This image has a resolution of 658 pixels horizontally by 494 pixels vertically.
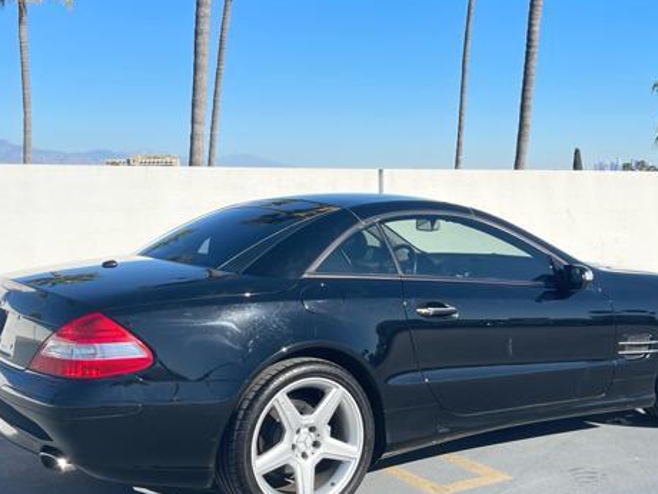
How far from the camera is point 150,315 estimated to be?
11.3 feet

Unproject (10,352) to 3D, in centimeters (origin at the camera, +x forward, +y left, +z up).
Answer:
(375, 142, -47)

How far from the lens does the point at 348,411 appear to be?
3.79 metres

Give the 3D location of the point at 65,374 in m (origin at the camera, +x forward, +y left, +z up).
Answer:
(3.39, 1.07, -0.52)

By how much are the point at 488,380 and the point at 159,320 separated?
68.5 inches

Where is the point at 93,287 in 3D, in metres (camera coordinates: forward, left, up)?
(3.70, 1.05, -0.18)

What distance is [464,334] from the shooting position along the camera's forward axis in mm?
4107

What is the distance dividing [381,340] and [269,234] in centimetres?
79

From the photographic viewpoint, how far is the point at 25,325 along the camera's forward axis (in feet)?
12.0

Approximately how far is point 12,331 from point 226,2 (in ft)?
88.1

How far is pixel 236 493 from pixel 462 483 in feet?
4.24

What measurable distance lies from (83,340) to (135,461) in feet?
1.77

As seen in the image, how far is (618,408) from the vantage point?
15.6ft

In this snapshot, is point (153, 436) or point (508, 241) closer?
point (153, 436)

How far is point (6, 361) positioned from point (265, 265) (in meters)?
1.23

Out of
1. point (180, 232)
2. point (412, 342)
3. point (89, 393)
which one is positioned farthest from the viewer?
point (180, 232)

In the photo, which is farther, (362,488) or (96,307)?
(362,488)

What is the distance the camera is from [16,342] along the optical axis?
3714 mm

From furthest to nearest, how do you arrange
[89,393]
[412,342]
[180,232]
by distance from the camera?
[180,232]
[412,342]
[89,393]

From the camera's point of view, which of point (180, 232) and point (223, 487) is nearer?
point (223, 487)

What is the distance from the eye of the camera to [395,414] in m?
3.90

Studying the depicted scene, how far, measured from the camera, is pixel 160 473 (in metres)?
3.45

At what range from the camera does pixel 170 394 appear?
340 cm
